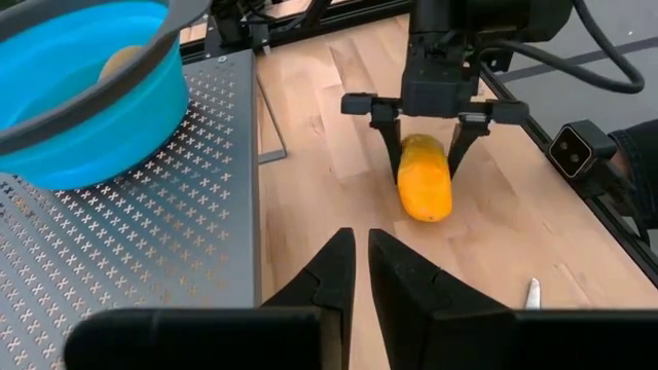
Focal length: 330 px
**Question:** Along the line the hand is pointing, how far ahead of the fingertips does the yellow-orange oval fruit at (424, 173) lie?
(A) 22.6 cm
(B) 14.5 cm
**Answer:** A

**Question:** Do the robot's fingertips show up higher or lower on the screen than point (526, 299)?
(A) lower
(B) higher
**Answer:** B

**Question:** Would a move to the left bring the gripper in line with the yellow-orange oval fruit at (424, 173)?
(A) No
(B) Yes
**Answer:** A

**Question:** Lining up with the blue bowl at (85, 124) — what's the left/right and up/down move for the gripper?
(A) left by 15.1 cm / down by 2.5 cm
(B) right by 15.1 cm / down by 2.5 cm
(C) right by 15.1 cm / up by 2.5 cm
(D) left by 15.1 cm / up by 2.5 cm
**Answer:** D

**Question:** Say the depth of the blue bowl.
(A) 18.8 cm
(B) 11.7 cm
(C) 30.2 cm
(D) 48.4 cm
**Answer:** A

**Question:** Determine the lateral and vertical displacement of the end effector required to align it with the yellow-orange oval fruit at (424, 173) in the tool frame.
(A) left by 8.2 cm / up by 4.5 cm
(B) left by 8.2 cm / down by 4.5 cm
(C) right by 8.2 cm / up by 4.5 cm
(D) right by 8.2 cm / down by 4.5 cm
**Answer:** D

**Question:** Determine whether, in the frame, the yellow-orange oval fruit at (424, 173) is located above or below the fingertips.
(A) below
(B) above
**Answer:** B

